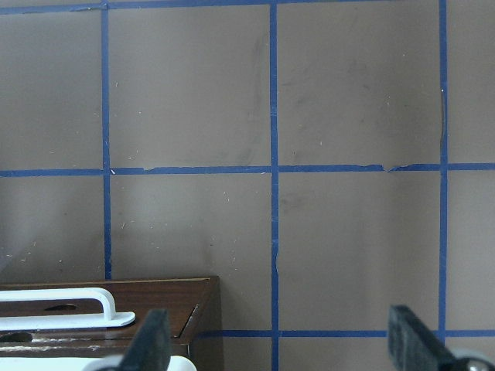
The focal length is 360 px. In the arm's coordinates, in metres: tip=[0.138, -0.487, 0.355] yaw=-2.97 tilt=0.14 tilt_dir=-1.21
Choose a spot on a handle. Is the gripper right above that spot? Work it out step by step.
Handle: at (62, 294)
Spot straight below the gripper: (267, 235)
Error right in the image ≈ -0.229 m
Error up in the image ≈ -0.049 m
Image right, in the arm's axes = (cos(yaw), sin(yaw)) = (cos(-2.97), sin(-2.97)) = (-0.985, -0.171)
Image up, in the arm's axes = (-sin(yaw), cos(yaw)) = (0.171, -0.985)
Move = error right × image right + error up × image up = -0.229 × (-0.985, -0.171) + (-0.049) × (0.171, -0.985) = (0.217, 0.087) m
Goal = tip + move = (0.138, -0.487) + (0.217, 0.087) = (0.355, -0.400) m
Length of the move = √(0.217² + 0.087²) = 0.234 m
Lined up (within 0.02 m)? 0.234 ≥ 0.02, so no
